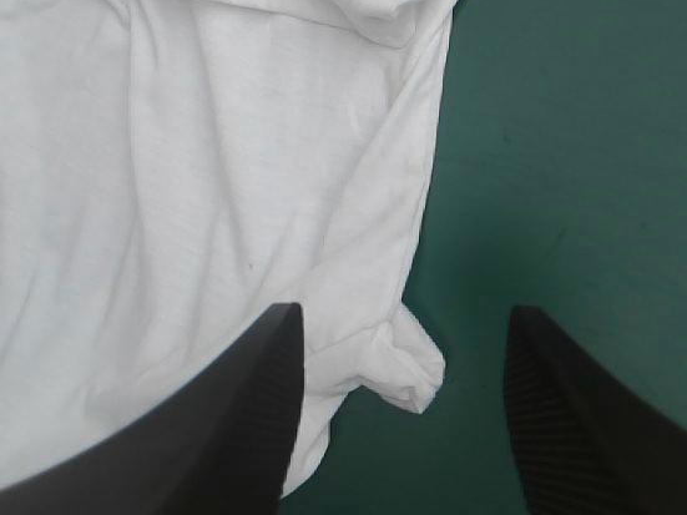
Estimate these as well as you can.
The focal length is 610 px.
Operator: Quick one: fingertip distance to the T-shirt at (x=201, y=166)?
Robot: Approximately 22.5 cm.
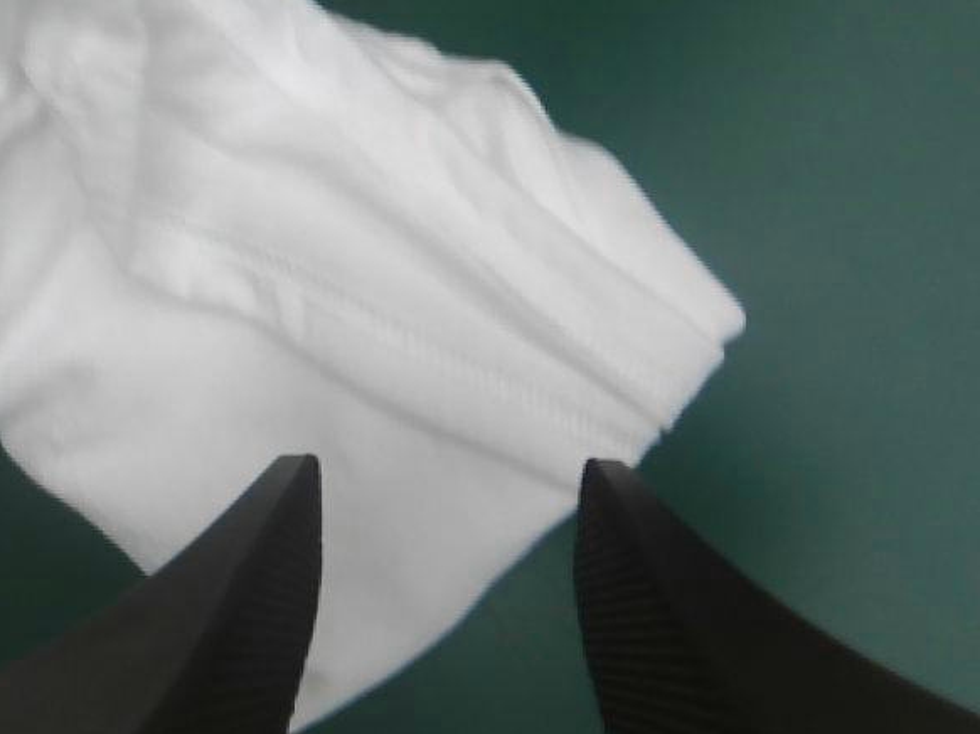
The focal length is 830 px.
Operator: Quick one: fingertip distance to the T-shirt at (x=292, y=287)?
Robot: Approximately 10.9 cm.
